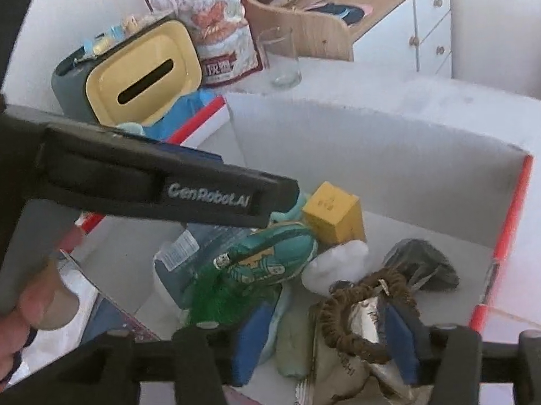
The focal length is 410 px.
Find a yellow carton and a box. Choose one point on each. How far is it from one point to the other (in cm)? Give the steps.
Yellow carton: pixel (333, 212), depth ≈ 28.9 cm
Box: pixel (449, 187), depth ≈ 30.6 cm
Gap across the image ≈ 9.1 cm
Depth gap = 30.6 - 28.9 = 1.7 cm
Straight-line distance = √(gap across the image² + depth gap²) = √(9.1² + 1.7²) = 9.3 cm
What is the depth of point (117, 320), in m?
0.335
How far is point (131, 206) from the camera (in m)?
0.104
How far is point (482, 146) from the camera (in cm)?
26.3
